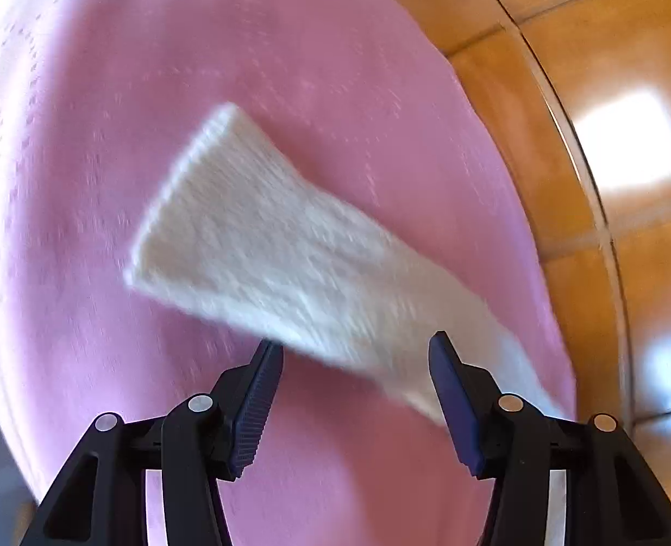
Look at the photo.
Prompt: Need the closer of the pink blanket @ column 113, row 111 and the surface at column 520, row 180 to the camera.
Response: The pink blanket @ column 113, row 111 sits closer.

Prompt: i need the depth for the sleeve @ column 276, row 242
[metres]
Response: I'd say 0.130 meters.

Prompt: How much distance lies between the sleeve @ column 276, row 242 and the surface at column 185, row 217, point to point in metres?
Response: It comes to 0.037 meters.

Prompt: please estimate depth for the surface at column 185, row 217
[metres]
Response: It's 0.111 meters away.

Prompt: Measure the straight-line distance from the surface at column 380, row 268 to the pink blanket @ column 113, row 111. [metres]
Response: It's about 0.136 meters.

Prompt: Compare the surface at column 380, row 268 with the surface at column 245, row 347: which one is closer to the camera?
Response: The surface at column 245, row 347.

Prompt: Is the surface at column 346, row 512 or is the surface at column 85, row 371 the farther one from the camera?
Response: The surface at column 346, row 512 is further away.

